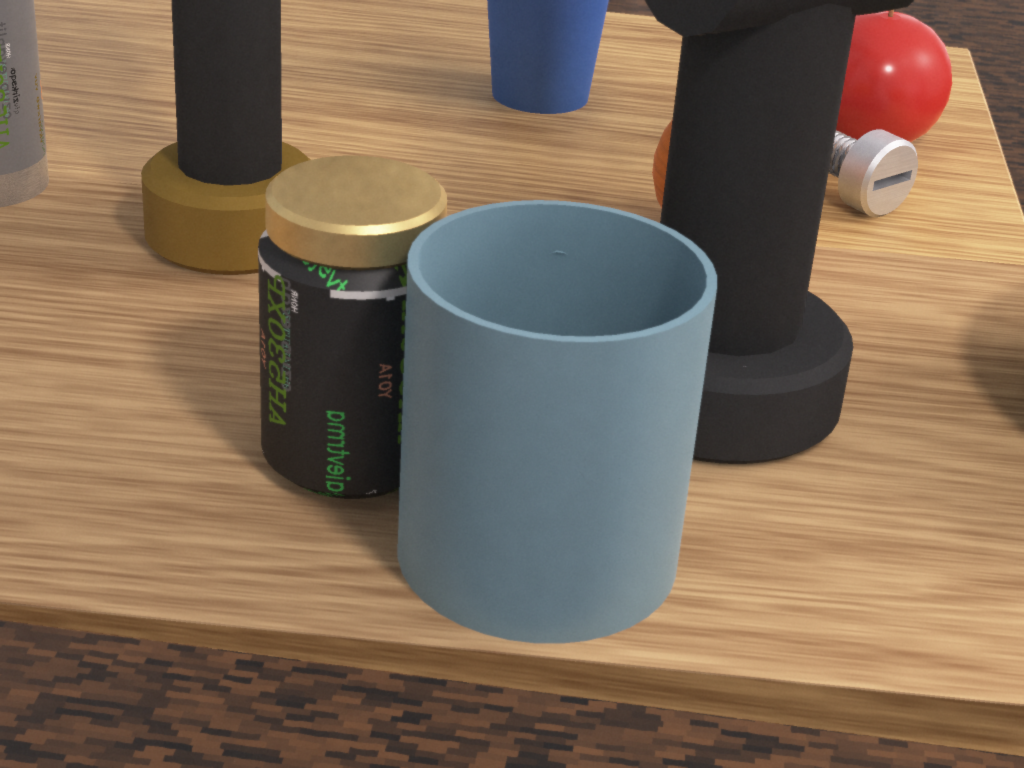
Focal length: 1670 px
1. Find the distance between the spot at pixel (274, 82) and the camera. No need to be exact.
I'd say 0.67 m.
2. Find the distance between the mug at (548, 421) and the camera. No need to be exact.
I'd say 0.46 m.
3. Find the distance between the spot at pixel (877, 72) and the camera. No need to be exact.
I'd say 0.81 m.
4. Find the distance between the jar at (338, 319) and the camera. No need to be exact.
I'd say 0.51 m.
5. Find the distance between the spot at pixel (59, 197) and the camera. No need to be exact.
I'd say 0.74 m.
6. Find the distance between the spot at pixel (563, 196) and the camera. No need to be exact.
I'd say 0.78 m.
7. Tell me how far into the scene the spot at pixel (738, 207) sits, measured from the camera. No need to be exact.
Roughly 0.56 m.
